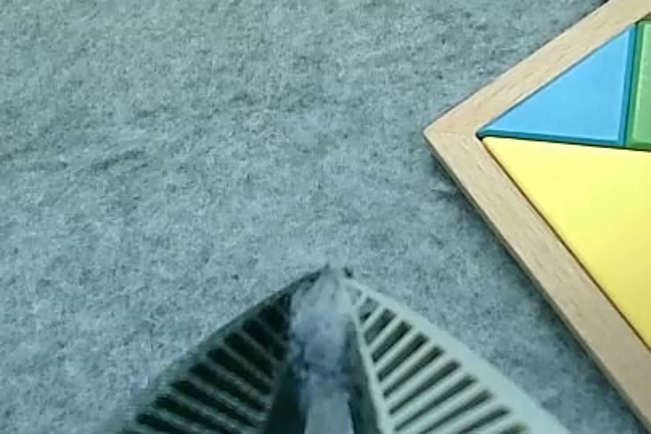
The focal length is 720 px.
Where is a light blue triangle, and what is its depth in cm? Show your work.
Location: (582, 106)
Endpoints: (555, 79), (599, 143)
Apparent span = √((599 − 555)² + (143 − 79)²) = 78 px
Real span ≈ 2.0 cm
Distance = focal length × real span / apparent span = 720 × 2.0 / 78 = 18.5 cm
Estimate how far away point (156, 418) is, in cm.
9.5
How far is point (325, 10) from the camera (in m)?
0.219
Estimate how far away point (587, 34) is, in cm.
18.6
